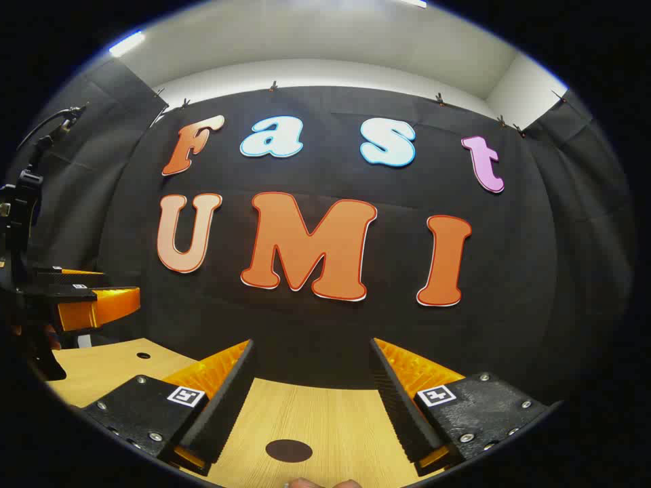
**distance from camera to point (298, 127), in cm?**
71.5 cm

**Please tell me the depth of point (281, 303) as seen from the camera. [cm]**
57.2 cm

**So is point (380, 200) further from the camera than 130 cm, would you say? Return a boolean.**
false

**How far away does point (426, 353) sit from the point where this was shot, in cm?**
49.5 cm

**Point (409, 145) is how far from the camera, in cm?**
63.2 cm

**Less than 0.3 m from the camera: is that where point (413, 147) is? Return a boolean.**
false

